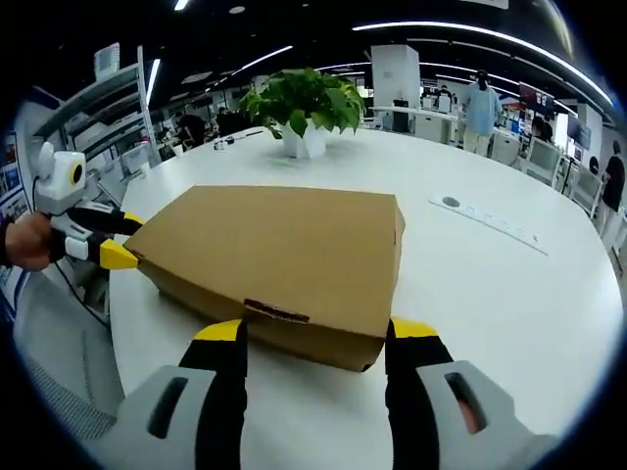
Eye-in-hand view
- What's the depth of the point at <384, 259> in this frame? A rough figure will do.
- 0.12 m
- In terms of distance to the camera, which is greater: the point at <343, 401> or the point at <193, 140>?
- the point at <193, 140>
- In this image, which is closer: the point at <356, 150> or the point at <354, 283>?
- the point at <354, 283>
- I'd like the distance from the camera to the point at <193, 202>. A rough figure will do.
- 0.23 m
- Depth estimate for the point at <360, 147>, please. A rough figure will do.
- 0.68 m
- Straight-line distance, the point at <384, 259> to the point at <354, 283>? A rough figure will do.
- 0.03 m
